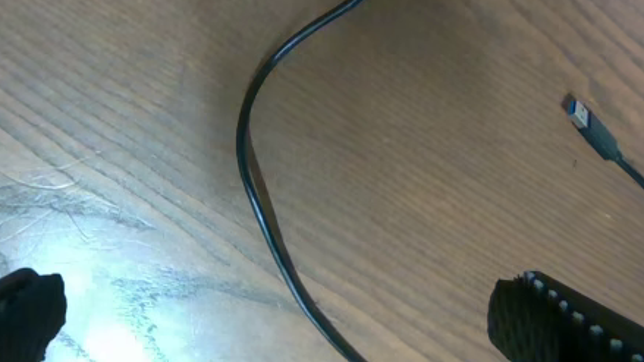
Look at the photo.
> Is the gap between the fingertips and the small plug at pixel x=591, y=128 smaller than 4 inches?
No
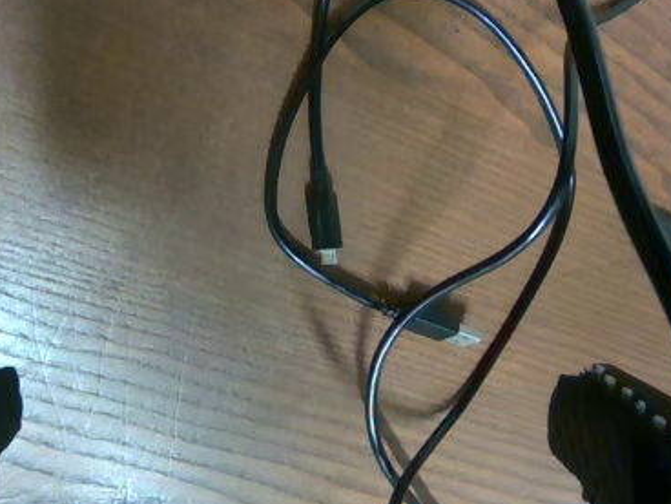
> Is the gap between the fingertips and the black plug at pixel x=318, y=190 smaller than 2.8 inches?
No
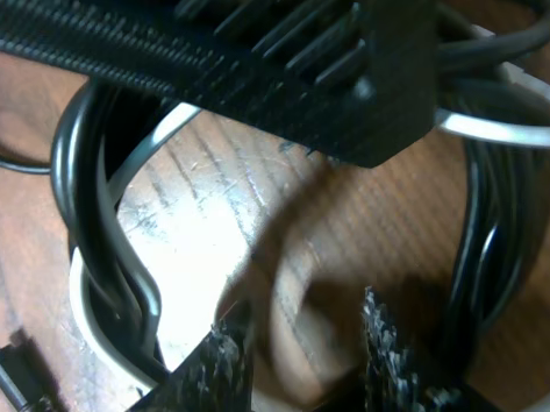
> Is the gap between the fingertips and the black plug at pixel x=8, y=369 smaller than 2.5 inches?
No
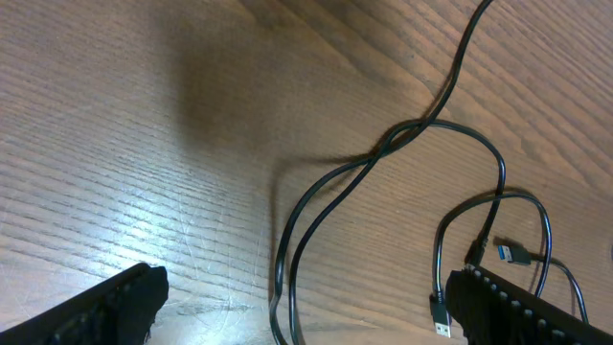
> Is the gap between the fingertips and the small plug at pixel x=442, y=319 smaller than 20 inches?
Yes
